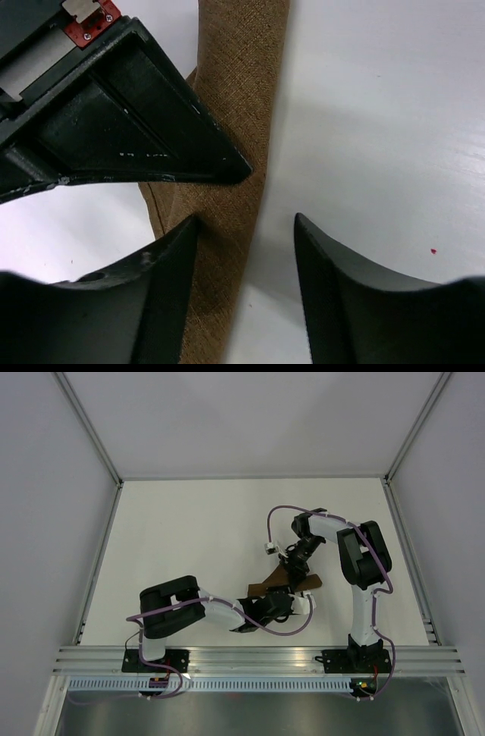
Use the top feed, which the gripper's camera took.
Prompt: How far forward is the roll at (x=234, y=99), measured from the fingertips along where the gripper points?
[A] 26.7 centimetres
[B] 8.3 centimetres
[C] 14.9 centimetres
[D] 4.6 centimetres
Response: [D]

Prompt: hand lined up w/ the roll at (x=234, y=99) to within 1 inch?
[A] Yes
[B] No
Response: [B]

